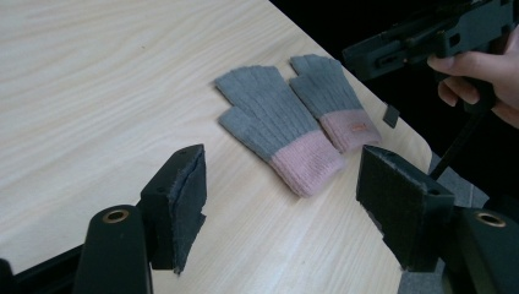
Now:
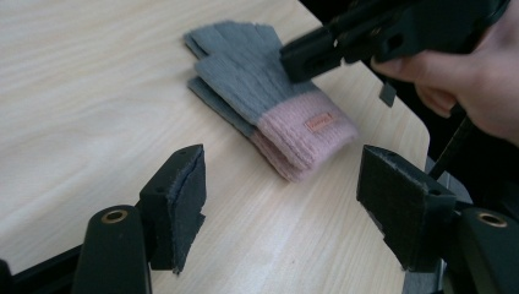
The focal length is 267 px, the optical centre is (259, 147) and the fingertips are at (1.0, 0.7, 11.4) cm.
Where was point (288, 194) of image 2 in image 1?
[299, 207]
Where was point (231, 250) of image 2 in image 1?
[255, 252]
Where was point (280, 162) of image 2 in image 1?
[293, 181]
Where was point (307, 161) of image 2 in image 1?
[316, 178]
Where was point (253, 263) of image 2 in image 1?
[272, 263]
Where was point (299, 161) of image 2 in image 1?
[308, 179]
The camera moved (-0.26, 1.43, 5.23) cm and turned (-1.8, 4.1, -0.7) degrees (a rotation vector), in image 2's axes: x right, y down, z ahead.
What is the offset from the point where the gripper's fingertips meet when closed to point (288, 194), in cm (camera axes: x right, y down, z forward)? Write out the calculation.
Same point in image 1: (299, 207)
Lens distortion: small
With the camera's turn undone = (299, 207) rotated by (1.8, -4.1, 0.7) degrees = (279, 198)
Parallax in x = 279 - 288 = -9 px, too small to triangulate
Estimated depth ~ 20.4 cm
Right of the camera = (x - centre x) * depth / focal length = (288 - 259) * 20.4 / 267 = 2.2 cm
Down from the camera = (y - centre y) * depth / focal length = (194 - 147) * 20.4 / 267 = 3.6 cm
Offset = (right, down, depth) - fingertips = (2.2, 3.6, 20.4) - (1.0, 0.7, 11.4) = (1.2, 2.9, 9.0) cm
Would the fingertips close on that exact spot? no
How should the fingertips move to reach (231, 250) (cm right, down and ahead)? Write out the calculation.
Same point in image 1: (255, 252)
Lens distortion: small
With the camera's turn undone = (255, 252) rotated by (1.8, -4.1, 0.7) degrees = (235, 243)
Parallax in y = 243 - 250 = -7 px, too small to triangulate
Estimated depth ~ 16.5 cm
Right of the camera = (x - centre x) * depth / focal length = (231 - 259) * 16.5 / 267 = -1.7 cm
Down from the camera = (y - centre y) * depth / focal length = (250 - 147) * 16.5 / 267 = 6.4 cm
Offset = (right, down, depth) - fingertips = (-1.7, 6.4, 16.5) - (1.0, 0.7, 11.4) = (-2.7, 5.7, 5.1) cm
Would the fingertips close on that exact spot? no
